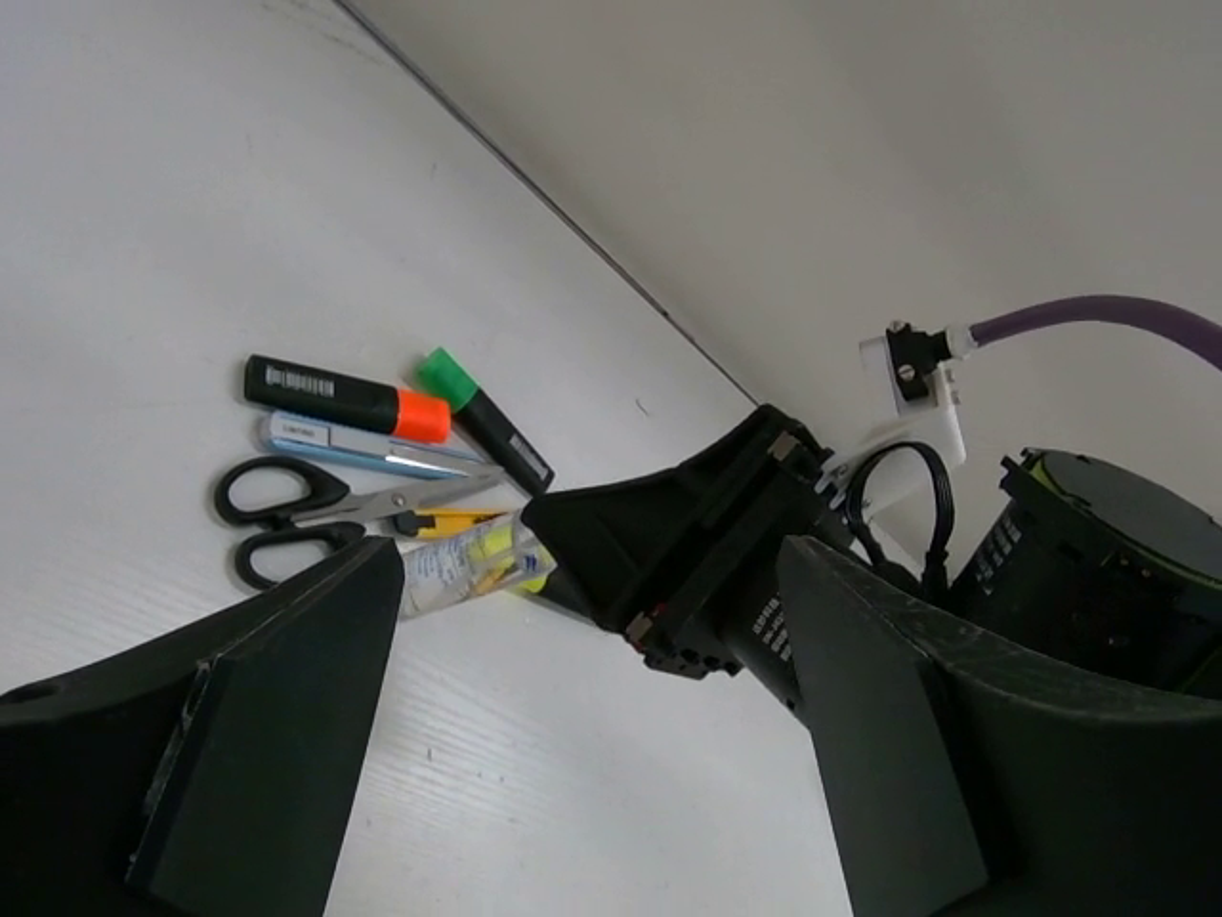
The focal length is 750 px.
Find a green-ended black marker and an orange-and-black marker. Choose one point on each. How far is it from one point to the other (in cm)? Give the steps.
Green-ended black marker: at (478, 415), depth ≈ 43.1 cm
Orange-and-black marker: at (291, 386), depth ≈ 35.1 cm
Gap in the image plane ≈ 7.4 cm
Depth gap = 43.1 - 35.1 = 8.0 cm
Straight-line distance = sqrt(gap in the image plane^2 + depth gap^2) = sqrt(7.4^2 + 8.0^2) = 10.9 cm
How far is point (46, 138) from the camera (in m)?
0.324
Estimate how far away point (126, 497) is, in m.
0.294
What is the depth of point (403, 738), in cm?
34.2
